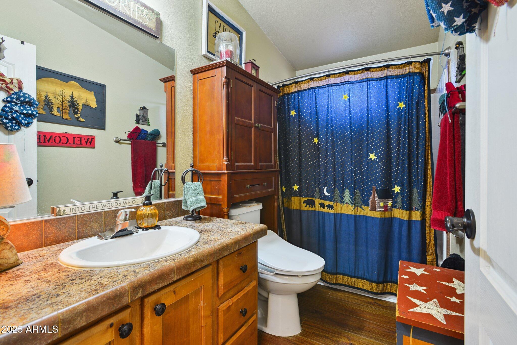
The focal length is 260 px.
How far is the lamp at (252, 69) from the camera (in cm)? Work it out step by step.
Edges: (253, 59), (253, 75)
Real size ≈ 11.5 cm
Size in the image = 75 − 59 = 16 px
Depth = focal length × real size ÷ size in the image = 260 × 11.5 ÷ 16 = 186.9 cm
